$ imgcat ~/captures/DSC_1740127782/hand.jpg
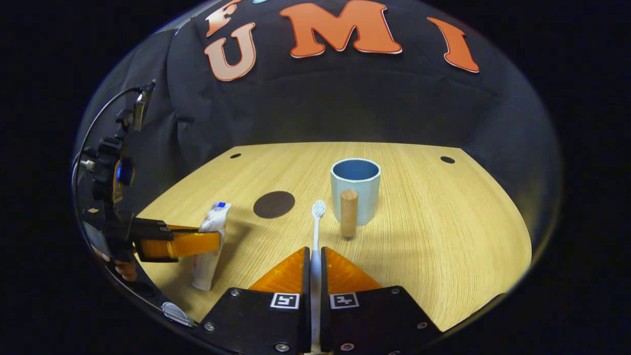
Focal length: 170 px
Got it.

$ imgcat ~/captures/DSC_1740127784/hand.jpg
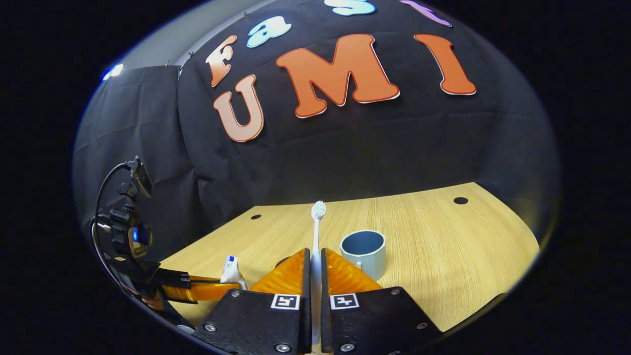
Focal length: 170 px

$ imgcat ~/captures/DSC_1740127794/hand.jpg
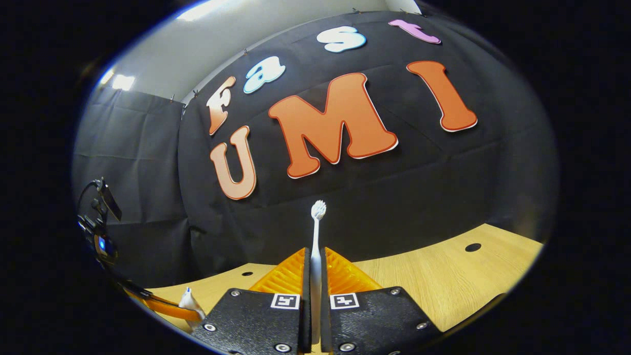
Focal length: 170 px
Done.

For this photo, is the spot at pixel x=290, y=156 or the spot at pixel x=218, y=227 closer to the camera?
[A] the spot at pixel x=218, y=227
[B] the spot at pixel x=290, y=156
[B]
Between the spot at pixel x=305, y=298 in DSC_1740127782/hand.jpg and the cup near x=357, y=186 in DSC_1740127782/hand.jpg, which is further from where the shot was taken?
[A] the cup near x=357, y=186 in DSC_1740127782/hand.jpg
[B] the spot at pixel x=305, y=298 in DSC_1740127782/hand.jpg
[A]
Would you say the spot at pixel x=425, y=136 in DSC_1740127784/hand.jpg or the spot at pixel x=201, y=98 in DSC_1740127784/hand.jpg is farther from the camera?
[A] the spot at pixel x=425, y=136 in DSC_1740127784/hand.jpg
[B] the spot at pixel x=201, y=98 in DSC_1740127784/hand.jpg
[B]
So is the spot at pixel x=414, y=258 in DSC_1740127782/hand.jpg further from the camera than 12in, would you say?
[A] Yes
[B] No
[B]
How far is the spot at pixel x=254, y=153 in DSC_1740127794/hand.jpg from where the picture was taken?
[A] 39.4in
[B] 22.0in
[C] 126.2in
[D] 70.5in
[B]
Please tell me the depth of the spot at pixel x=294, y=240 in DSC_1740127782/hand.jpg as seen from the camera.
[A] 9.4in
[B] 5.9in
[A]
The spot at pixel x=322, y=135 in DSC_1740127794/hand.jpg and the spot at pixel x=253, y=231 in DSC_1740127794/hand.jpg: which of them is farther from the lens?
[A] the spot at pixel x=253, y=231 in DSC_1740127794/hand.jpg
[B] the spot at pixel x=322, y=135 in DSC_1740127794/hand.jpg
[A]
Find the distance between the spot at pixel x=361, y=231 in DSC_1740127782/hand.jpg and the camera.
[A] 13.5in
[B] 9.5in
[B]
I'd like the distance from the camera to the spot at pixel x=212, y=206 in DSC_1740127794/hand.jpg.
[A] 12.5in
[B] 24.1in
[B]
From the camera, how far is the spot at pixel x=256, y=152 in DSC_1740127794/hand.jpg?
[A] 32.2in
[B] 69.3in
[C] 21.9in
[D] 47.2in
[C]
